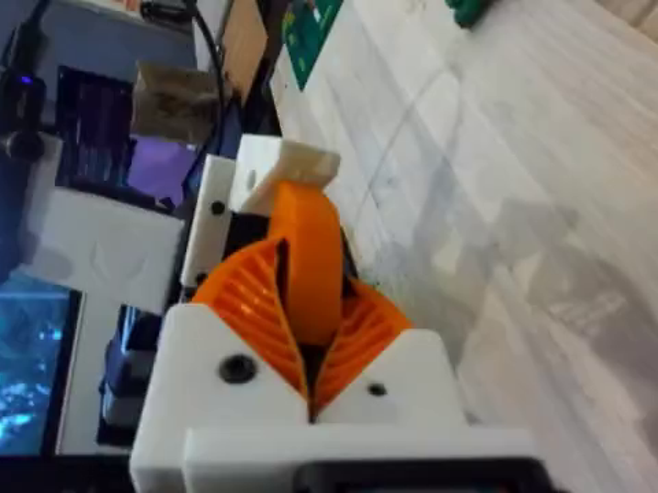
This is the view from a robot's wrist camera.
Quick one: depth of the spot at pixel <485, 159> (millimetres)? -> approximately 355 millimetres
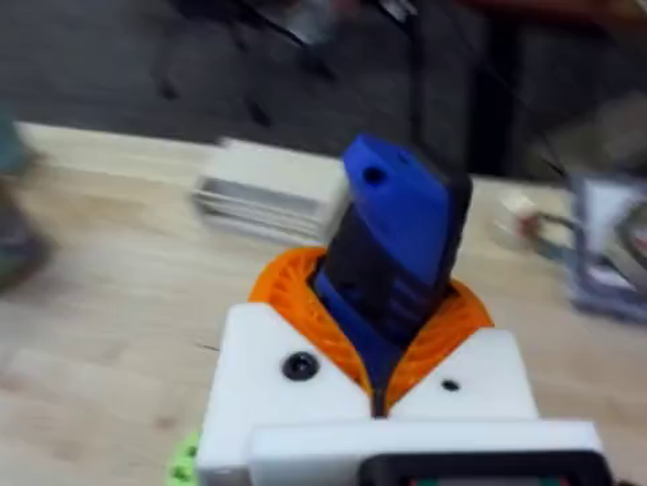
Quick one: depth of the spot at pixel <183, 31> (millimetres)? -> approximately 2927 millimetres
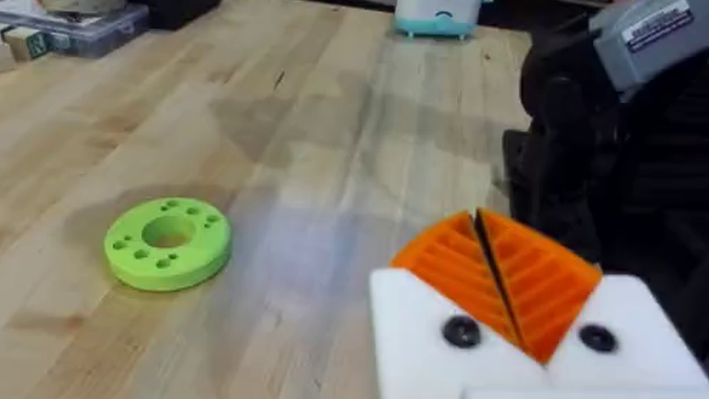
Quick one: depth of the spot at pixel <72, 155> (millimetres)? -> approximately 483 millimetres
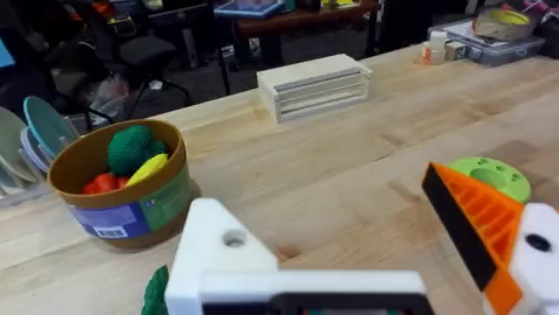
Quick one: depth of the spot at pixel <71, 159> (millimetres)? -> approximately 366 millimetres
